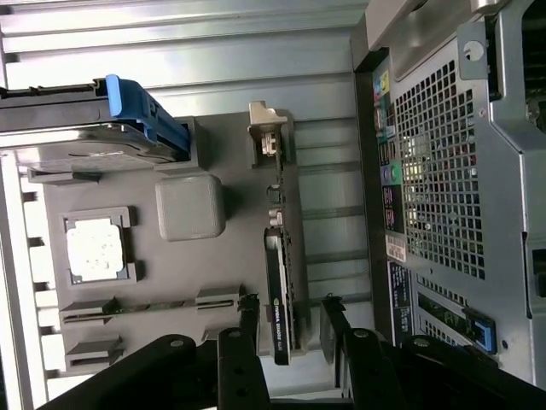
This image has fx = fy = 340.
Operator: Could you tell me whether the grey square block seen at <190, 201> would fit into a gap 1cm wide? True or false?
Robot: false
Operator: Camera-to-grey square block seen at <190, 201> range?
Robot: roughly 15.0cm
